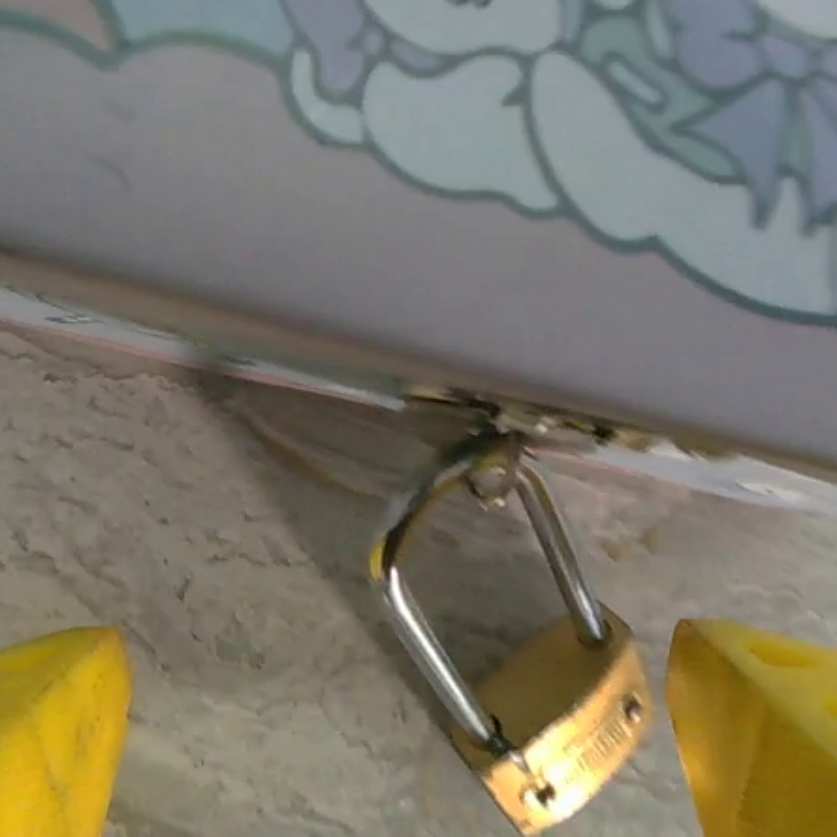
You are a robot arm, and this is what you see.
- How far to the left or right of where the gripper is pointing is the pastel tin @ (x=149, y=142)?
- 1.3 cm to the left.
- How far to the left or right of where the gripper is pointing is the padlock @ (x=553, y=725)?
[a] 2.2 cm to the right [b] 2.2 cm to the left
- a
